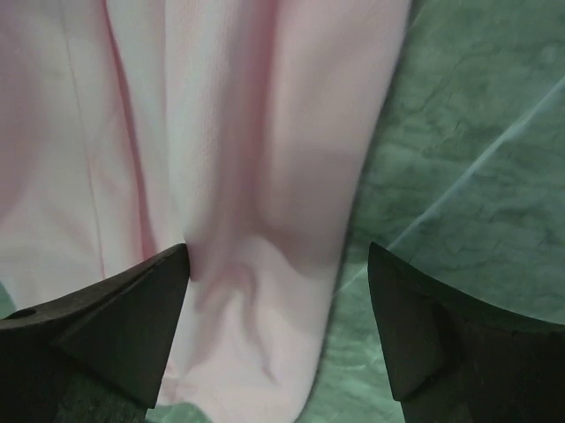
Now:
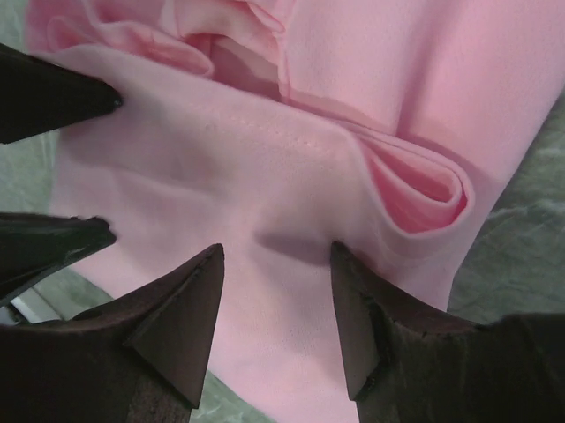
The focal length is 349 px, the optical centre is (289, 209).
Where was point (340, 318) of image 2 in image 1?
on the gripper
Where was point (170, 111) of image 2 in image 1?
out of view
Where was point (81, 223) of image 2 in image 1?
moved
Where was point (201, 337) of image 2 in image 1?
on the gripper
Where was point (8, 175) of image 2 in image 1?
out of view
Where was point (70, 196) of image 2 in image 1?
out of view
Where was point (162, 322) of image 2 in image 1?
on the gripper
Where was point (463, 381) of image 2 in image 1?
on the gripper
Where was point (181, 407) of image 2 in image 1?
on the gripper
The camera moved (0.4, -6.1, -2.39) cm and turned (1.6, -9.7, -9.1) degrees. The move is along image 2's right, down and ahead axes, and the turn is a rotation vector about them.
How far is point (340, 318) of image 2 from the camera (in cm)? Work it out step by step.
Match in image 1: it moves with the camera, so can't triangulate
Estimated depth ≈ 12.2 cm
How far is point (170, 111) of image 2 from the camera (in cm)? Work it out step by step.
Match in image 1: out of view, so can't triangulate
Estimated depth ≈ 14.9 cm
